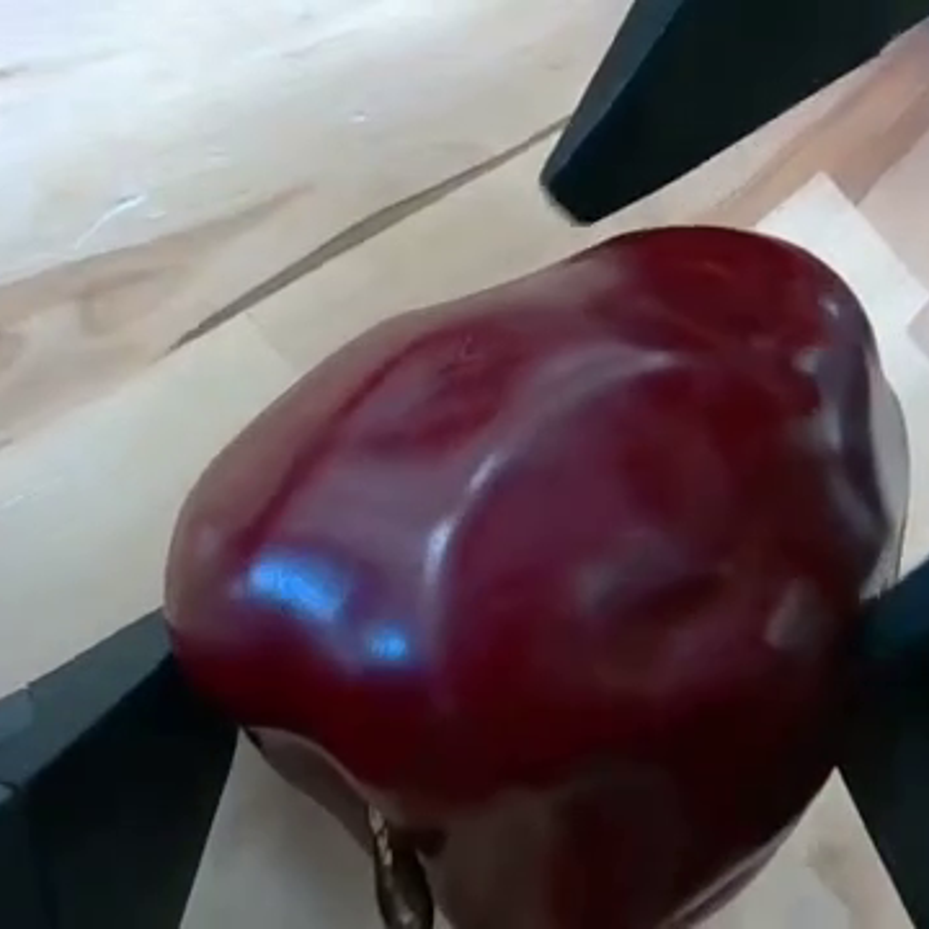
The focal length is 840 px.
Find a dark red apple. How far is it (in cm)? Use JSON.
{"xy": [525, 569], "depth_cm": 6.6}
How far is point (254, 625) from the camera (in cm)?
7.1
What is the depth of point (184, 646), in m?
0.077
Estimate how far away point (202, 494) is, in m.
0.081
